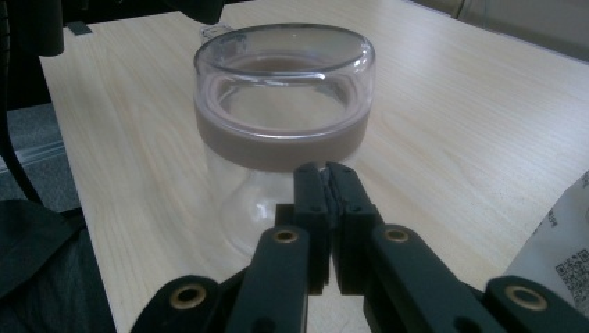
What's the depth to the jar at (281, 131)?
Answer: Approximately 4.5in.
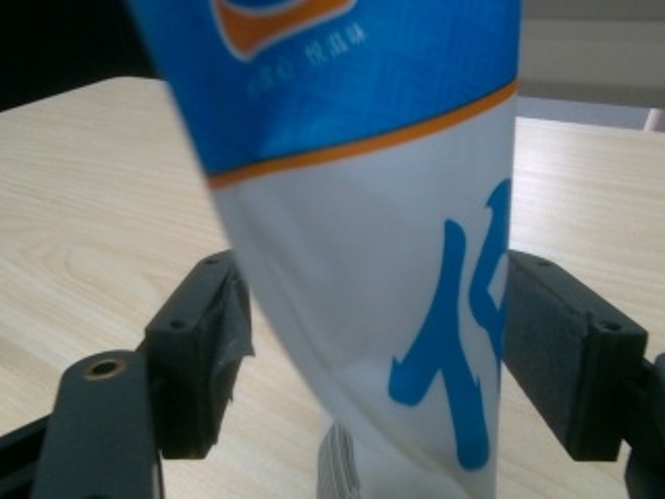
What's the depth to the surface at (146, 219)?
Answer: Approximately 12.4in.
